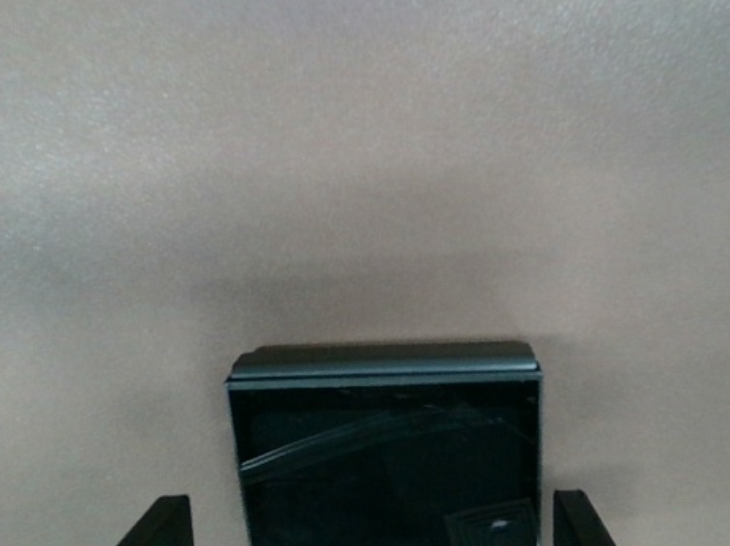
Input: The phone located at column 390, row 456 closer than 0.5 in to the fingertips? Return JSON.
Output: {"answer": false}
